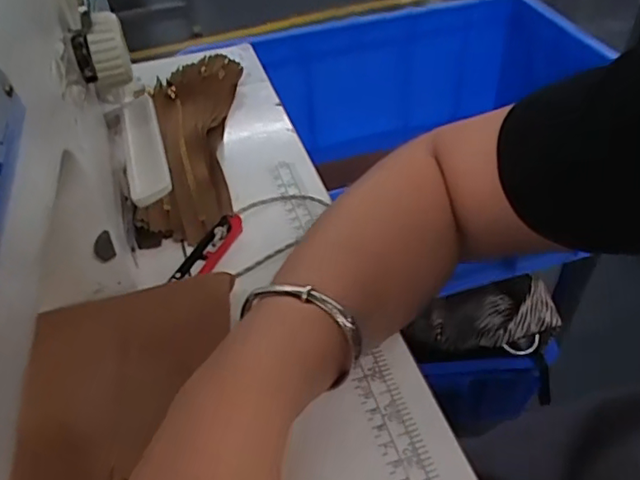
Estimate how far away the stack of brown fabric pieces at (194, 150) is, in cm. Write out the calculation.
Endpoints: (205, 56), (190, 245)
Physical size: about 15.2 cm
Size in pixels = sqrt((205 - 190)^2 + (245 - 56)^2) = 190 px
Focal length: about 580 px
Depth = focal length * physical size / size in pixels = 580 * 15.2 / 190 = 46.4 cm
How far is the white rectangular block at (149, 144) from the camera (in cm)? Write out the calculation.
Endpoints: (136, 98), (152, 203)
Physical size: about 6.6 cm
Size in pixels = sqrt((152 - 136)^2 + (203 - 98)^2) = 106 px
Depth = focal length * physical size / size in pixels = 580 * 6.6 / 106 = 36.1 cm
